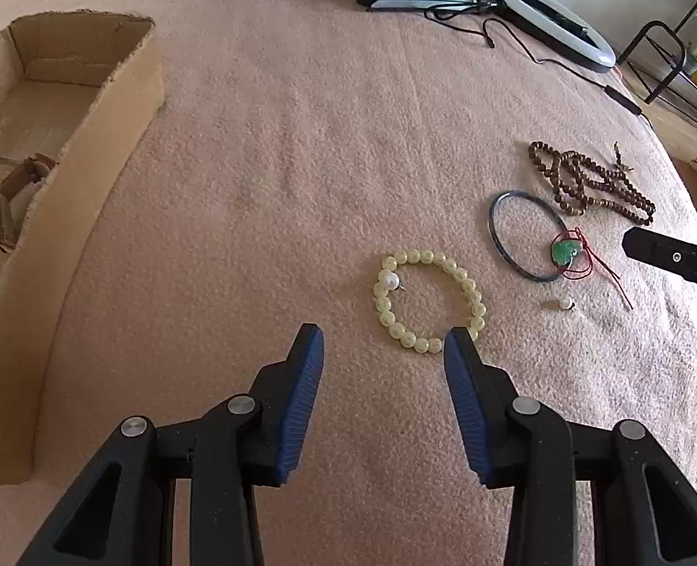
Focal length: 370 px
Judging by depth only, is point 216,397 nearer to the viewer than the green jade pendant @ 566,250? (Y/N)
Y

which one closer to camera, the pink blanket @ 290,134 or the cardboard box @ 98,176? Reply in plain English.
The cardboard box is the nearer one.

does the camera sit more than 20 inches from the pearl earring @ 393,279
(Y/N)
N

Compute the depth of point 149,249 in camera coordinates. Reply in plain English.
Somewhere near 6.7 inches.

